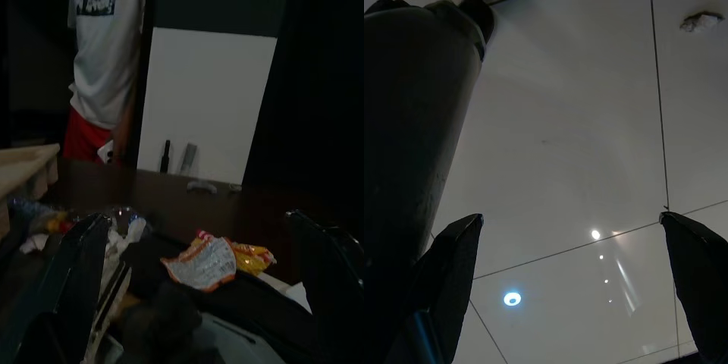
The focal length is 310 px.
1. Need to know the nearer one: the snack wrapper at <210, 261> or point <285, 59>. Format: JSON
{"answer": "snack wrapper at <210, 261>"}
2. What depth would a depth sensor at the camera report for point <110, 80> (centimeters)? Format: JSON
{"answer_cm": 104.5}
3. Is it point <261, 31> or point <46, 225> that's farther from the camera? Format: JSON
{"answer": "point <261, 31>"}
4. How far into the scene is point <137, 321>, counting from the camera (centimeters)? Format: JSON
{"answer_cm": 21.6}
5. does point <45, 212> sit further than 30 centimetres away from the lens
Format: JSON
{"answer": true}
